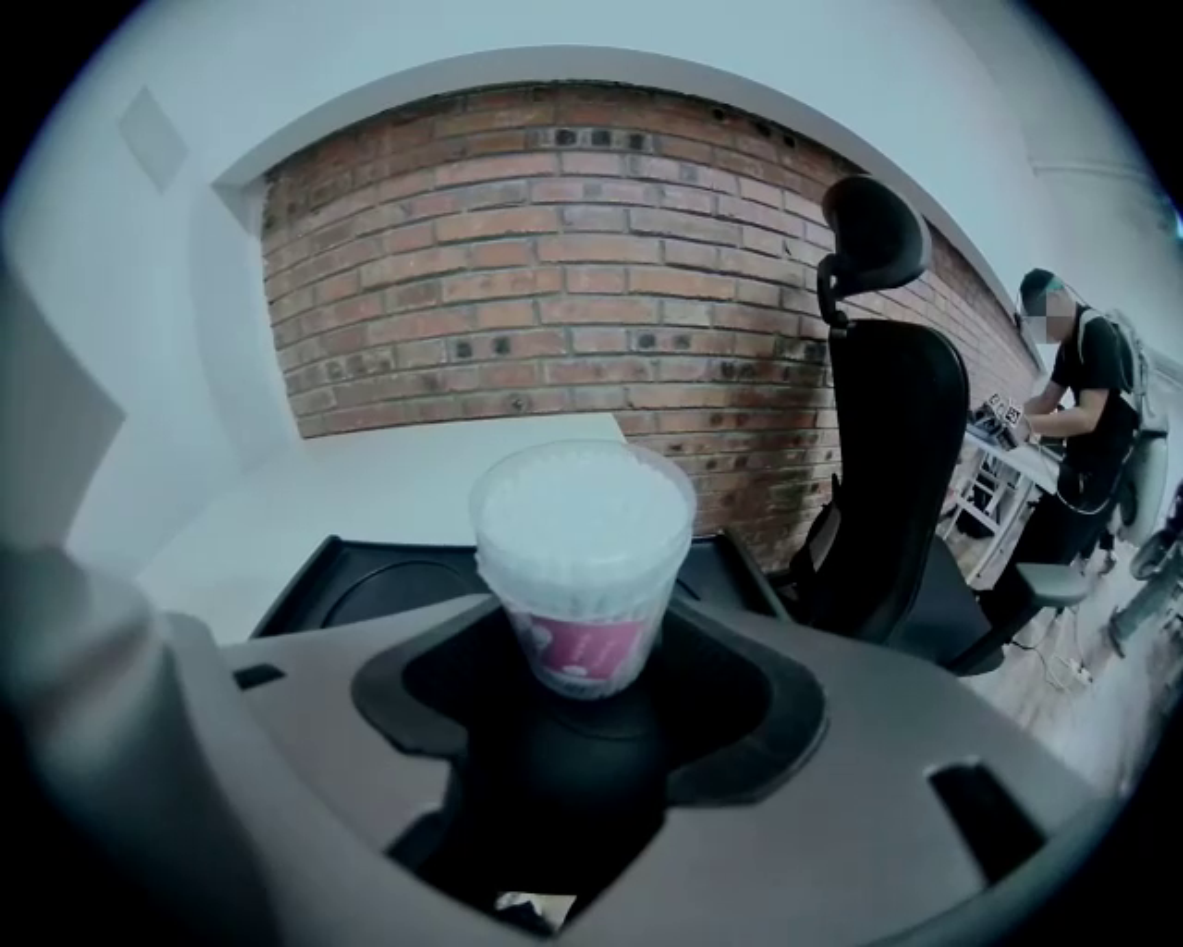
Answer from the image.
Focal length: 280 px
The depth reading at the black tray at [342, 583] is 5 in.
